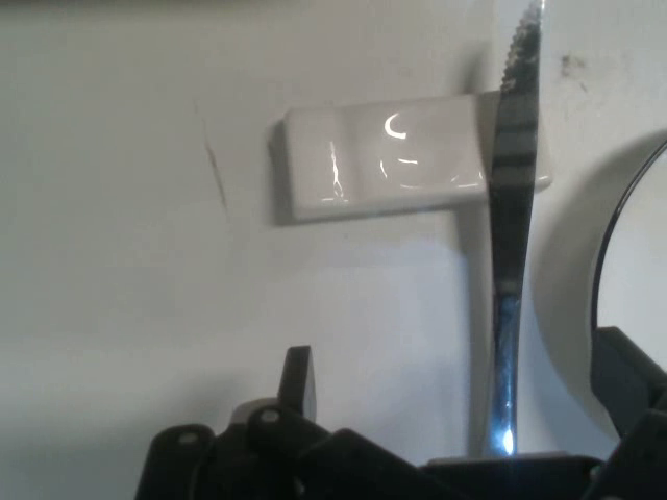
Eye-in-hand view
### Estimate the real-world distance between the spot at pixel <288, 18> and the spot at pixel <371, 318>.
Roughly 0.132 metres in a straight line.

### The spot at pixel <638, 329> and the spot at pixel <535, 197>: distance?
Approximately 0.069 metres.

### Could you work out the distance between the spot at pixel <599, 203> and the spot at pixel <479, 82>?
The distance is about 0.073 metres.

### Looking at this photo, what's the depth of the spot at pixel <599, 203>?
Looks like 0.271 metres.

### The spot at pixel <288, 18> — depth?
0.270 metres or so.

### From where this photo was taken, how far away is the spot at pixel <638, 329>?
It's 0.263 metres away.

